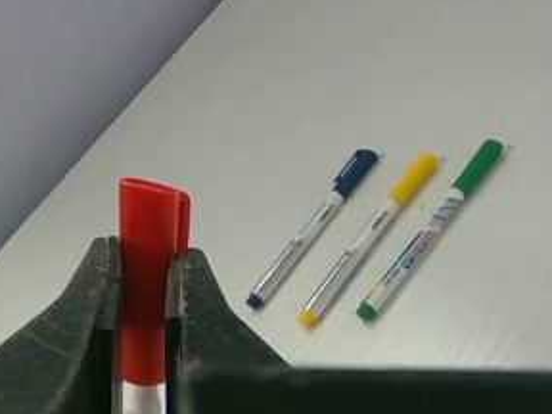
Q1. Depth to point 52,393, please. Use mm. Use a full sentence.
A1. The depth of point 52,393 is 75 millimetres.

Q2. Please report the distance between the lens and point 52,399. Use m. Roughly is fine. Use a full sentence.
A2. The camera sees point 52,399 at a depth of 0.07 metres.

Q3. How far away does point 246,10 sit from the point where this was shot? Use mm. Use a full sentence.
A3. Relative to the camera, point 246,10 sits at a depth of 826 millimetres.

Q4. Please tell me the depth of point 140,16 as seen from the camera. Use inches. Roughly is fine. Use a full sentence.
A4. The range from the camera to point 140,16 is 35 inches.

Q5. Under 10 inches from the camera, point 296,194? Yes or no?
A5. no

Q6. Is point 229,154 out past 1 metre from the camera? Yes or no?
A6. no

